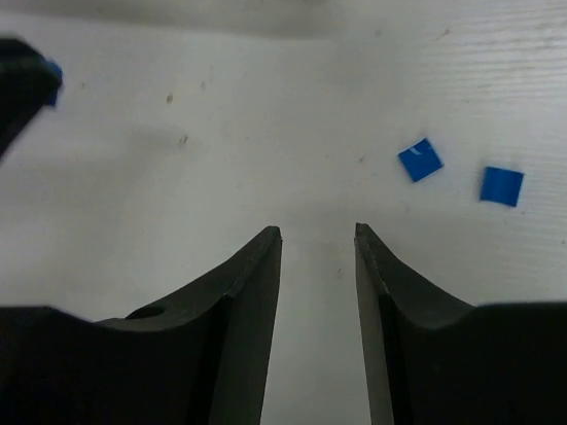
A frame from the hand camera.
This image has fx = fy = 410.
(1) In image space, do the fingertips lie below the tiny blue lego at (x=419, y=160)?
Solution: Yes
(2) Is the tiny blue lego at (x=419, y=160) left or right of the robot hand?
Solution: Right
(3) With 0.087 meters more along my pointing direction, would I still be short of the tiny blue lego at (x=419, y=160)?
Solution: No
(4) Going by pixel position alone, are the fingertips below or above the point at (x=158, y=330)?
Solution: Above
